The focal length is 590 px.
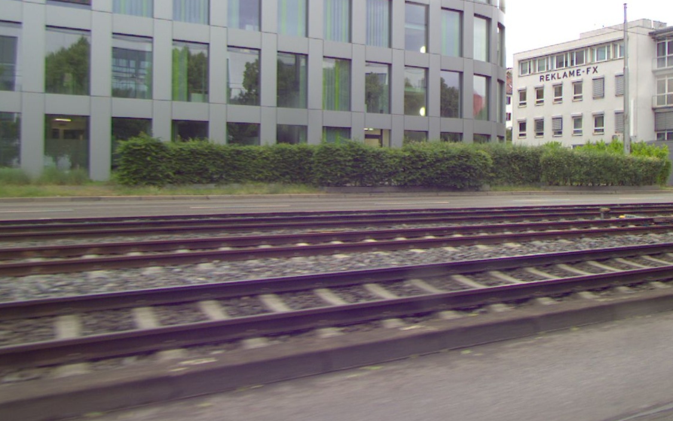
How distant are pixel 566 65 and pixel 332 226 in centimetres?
4919

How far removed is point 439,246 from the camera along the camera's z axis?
9.30m

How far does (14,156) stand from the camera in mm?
24858

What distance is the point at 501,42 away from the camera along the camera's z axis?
1490 inches

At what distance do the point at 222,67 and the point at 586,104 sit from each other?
36.7 metres

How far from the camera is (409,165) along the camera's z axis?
24136 mm

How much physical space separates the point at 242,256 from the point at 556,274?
4.21 m

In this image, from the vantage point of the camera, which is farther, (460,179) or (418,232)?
(460,179)

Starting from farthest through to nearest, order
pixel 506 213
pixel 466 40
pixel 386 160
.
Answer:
1. pixel 466 40
2. pixel 386 160
3. pixel 506 213

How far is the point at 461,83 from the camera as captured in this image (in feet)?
113

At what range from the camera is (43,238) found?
32.0 feet

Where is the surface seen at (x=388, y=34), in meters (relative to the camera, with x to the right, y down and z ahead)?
(2.91, -9.41, 32.00)

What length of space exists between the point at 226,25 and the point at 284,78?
21.1 ft

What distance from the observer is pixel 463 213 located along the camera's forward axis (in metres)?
14.4

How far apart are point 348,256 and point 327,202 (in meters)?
9.54

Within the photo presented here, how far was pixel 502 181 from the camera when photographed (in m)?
27.3

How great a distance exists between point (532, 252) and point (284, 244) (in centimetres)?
358

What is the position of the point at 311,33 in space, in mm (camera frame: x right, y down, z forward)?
(-1286, -8692, 29744)

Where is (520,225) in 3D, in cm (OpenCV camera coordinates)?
(396, 32, 1244)

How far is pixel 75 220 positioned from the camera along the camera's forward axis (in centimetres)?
1225

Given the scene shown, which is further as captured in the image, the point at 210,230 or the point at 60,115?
the point at 60,115

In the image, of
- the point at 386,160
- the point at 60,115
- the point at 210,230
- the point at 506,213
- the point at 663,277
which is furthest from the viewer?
the point at 60,115
